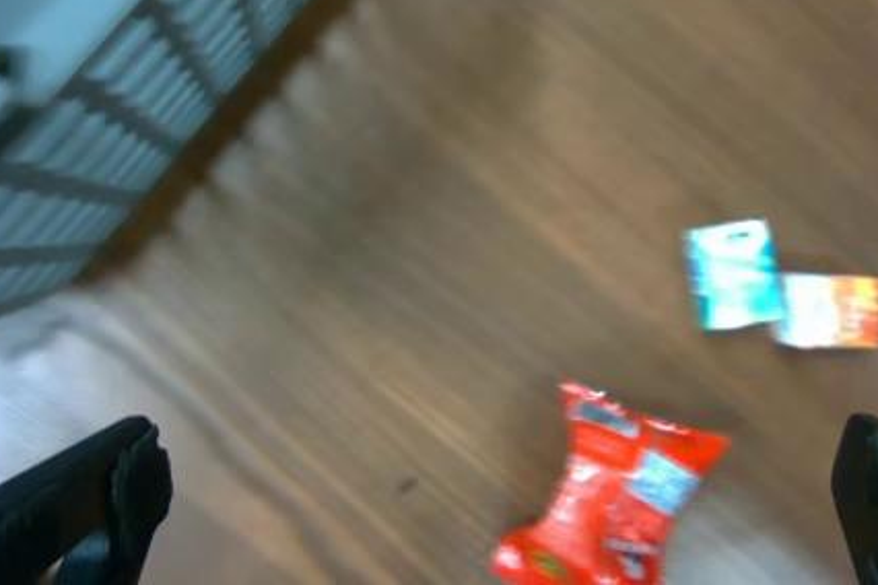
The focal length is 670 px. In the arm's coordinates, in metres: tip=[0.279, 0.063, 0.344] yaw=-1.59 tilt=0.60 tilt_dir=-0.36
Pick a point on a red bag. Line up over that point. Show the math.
Red bag: at (639, 460)
Spot straight below the gripper: (377, 320)
Offset right in the image ≈ 0.168 m
Offset up in the image ≈ -0.088 m
Image right, in the arm's axes = (cos(yaw), sin(yaw)) = (cos(-1.59), sin(-1.59)) = (-0.019, -1.000)
Image up, in the arm's axes = (-sin(yaw), cos(yaw)) = (1.000, -0.019)
Move = offset right × image right + offset up × image up = 0.168 × (-0.019, -1.000) + (-0.088) × (1.000, -0.019) = (-0.091, -0.166) m
Target = tip + move = (0.279, 0.063) + (-0.091, -0.166) = (0.188, -0.103) m
Length of the move = √((-0.091)² + (-0.166)²) = 0.189 m
Lined up already (within 0.02 m)? 0.189 ≥ 0.02, so no
